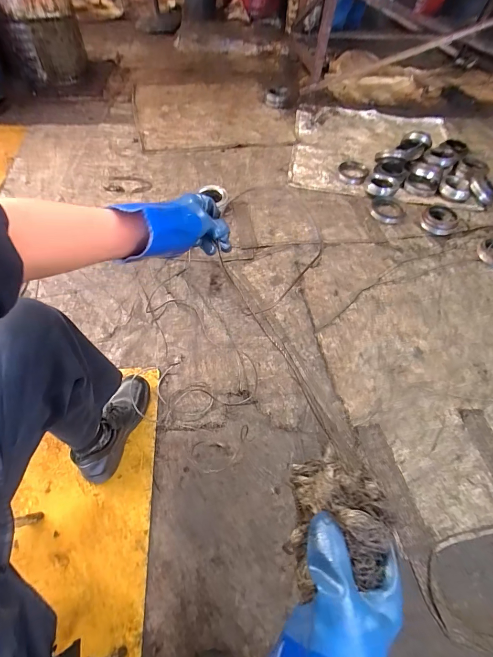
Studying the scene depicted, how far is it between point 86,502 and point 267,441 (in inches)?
17.99

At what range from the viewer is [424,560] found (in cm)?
70.6

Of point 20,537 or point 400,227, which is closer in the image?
point 20,537

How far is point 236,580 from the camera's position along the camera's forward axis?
667 mm

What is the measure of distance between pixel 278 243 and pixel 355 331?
17.96 inches

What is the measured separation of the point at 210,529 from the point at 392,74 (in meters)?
2.768

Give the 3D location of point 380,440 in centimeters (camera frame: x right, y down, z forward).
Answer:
(36.4, 30.7, 83.9)

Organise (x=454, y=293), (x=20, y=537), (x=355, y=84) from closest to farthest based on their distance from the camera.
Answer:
(x=20, y=537) < (x=454, y=293) < (x=355, y=84)

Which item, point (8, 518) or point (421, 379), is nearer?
point (8, 518)

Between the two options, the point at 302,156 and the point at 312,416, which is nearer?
the point at 312,416

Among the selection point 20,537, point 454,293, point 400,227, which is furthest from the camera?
point 400,227

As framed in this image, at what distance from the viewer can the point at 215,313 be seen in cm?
103.0

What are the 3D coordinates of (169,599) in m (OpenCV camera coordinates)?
(-0.160, 0.565, 0.640)

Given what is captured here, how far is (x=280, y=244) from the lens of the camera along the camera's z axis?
3.999 ft

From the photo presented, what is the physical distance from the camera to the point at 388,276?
1.172 meters

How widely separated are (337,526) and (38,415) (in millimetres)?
425

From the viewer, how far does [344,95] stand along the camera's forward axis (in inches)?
76.81

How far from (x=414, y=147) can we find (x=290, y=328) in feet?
4.004

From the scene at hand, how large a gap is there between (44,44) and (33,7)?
6.30 inches

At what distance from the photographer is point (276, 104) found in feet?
5.976

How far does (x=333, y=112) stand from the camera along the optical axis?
184.2 centimetres

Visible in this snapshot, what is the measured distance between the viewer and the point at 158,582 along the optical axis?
0.651 m

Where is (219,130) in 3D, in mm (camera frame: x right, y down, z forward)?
(-143, -1071, 1665)
